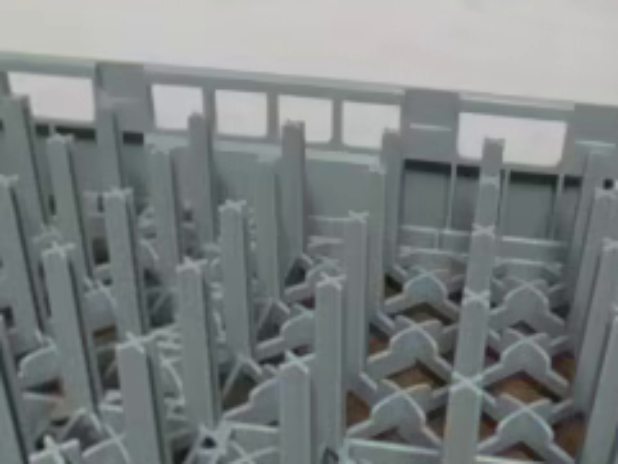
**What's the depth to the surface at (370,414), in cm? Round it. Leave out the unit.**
34

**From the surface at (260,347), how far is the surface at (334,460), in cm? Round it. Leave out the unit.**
9

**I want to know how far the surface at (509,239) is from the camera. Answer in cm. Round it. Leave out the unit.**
50

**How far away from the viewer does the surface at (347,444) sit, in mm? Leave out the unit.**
337

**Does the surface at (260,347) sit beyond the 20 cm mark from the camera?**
yes

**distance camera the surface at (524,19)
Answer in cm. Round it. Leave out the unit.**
56

